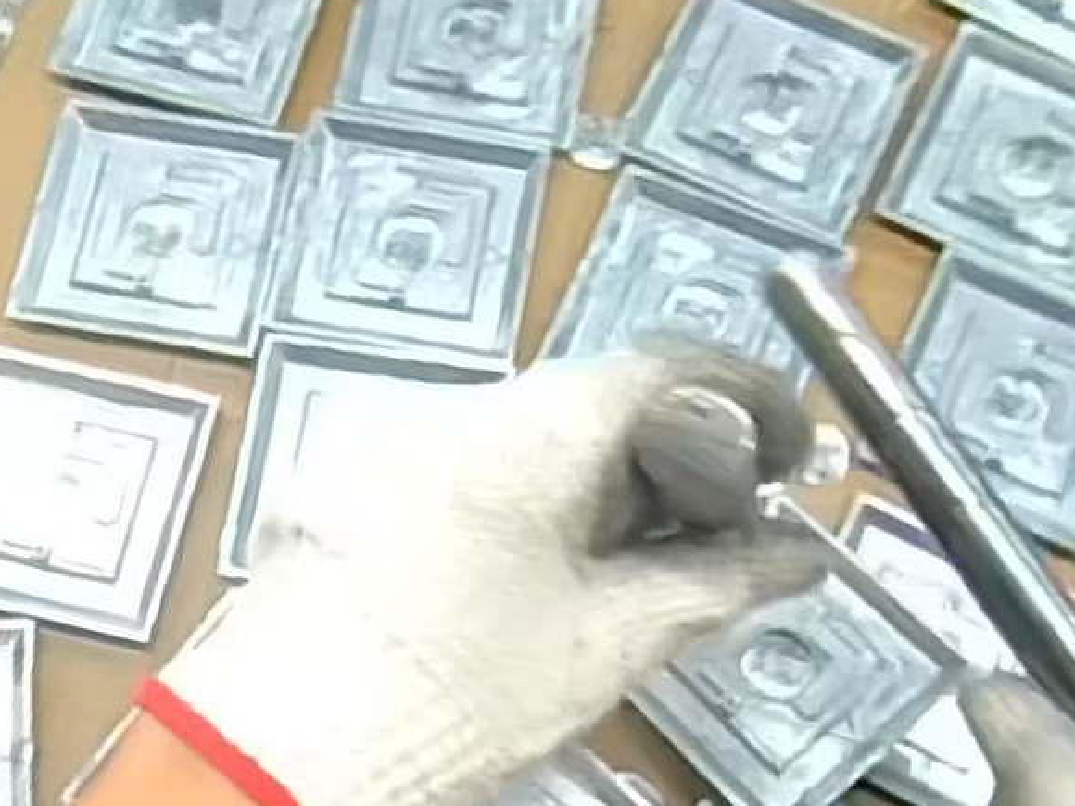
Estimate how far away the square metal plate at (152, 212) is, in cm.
52.3
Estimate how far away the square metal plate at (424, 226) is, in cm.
52.4
